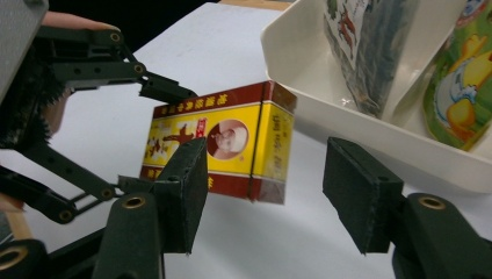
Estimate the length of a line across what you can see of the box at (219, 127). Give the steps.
Real size ≈ 5.7 cm
Endpoints: (211, 192), (224, 91)
Size in pixels = √((224 - 211)² + (192 - 91)²) = 102 px
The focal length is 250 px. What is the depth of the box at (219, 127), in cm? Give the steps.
Depth = focal length · real size / size in pixels = 250 · 5.7 / 102 = 14.0 cm
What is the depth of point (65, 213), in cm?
13.9
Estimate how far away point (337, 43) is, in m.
0.24
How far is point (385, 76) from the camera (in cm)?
18.0
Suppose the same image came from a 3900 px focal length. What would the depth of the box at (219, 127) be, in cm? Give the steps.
Depth = focal length · real size / size in pixels = 3900 · 5.7 / 102 = 217.9 cm
